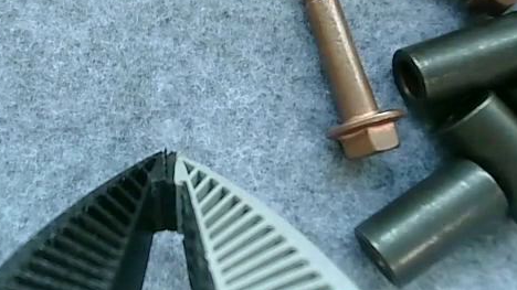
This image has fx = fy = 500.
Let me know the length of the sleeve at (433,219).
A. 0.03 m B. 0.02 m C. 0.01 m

A.

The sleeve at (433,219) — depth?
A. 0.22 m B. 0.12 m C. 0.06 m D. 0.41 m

B.

